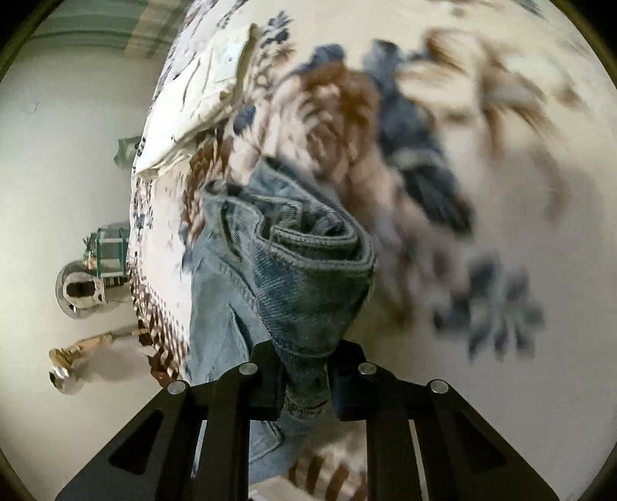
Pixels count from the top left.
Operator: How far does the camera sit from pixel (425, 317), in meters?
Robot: Roughly 0.129 meters.
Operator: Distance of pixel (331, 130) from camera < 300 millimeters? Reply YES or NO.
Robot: YES
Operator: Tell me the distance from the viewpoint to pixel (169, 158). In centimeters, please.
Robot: Depth: 33.6 centimeters.
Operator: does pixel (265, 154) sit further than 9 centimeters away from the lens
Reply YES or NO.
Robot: YES
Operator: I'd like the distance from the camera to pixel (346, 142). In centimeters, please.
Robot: Around 15.7 centimeters.
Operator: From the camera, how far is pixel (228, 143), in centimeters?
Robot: Around 25.7 centimeters.
